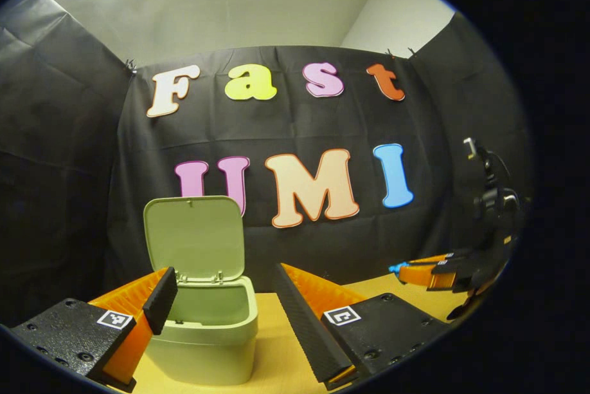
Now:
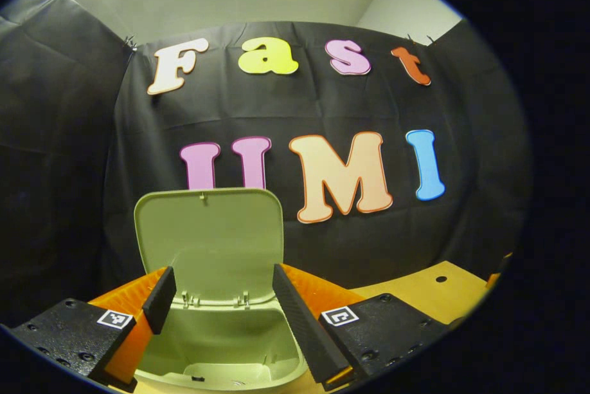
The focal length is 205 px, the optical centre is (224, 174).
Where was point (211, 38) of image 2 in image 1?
[202, 65]
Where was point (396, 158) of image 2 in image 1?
[363, 170]
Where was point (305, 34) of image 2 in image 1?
[286, 59]
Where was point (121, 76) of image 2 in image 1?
[123, 98]
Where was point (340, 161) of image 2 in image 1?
[310, 176]
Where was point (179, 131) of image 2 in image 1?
[174, 150]
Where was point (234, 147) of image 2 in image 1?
[220, 165]
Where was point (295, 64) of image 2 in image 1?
[274, 90]
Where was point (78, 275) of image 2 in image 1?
[84, 273]
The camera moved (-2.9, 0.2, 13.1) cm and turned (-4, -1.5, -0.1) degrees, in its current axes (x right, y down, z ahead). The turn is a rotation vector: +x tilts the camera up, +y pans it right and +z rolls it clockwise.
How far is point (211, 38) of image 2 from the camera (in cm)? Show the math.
Same point in image 1: (202, 65)
Lens distortion: too large to triangulate
Estimated depth ≈ 72.0 cm
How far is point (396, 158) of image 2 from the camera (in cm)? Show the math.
Same point in image 1: (363, 170)
Lens distortion: too large to triangulate
Estimated depth ≈ 51.4 cm
